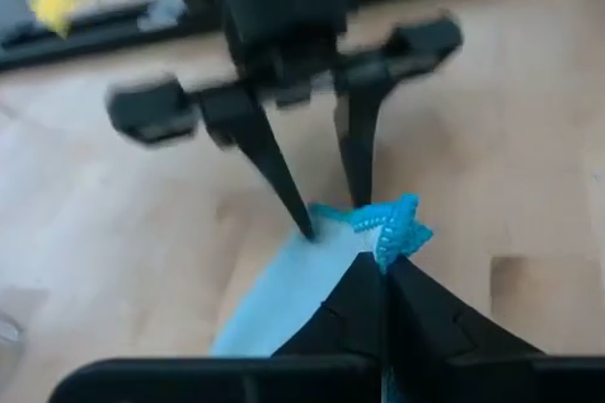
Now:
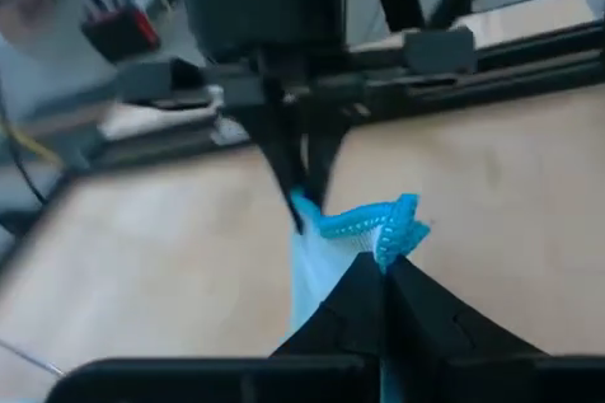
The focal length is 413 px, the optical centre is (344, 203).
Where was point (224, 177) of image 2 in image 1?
[150, 69]
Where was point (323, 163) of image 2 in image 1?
moved
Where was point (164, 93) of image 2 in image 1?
moved
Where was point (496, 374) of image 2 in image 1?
on the gripper
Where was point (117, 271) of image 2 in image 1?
[16, 166]
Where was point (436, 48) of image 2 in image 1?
moved
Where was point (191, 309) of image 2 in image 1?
[84, 205]
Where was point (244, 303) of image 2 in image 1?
[143, 198]
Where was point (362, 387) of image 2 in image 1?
on the gripper
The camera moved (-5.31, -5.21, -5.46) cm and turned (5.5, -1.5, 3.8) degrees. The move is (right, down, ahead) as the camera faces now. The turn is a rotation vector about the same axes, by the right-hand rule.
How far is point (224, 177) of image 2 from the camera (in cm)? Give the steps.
Same point in image 1: (150, 69)
Lens distortion: small
Corrected for the turn = (150, 69) rotated by (-5.5, 1.5, -3.8) degrees = (161, 125)
Disparity in x = 161 − 224 = -63 px
Pixels from centre = 161 − 344 = -183 px
Depth = (focal length × move right − pixels from centre × move ahead) ÷ disparity = (413 × (-5.31) − (-183) × (-5.46)) ÷ (-63) = (-2193.03 − 999.18) ÷ (-63) = -3192.21 ÷ (-63) = 50.7 cm
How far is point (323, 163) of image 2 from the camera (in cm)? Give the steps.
Same point in image 1: it moved, so can't triangulate
Depth ≈ 22.1 cm
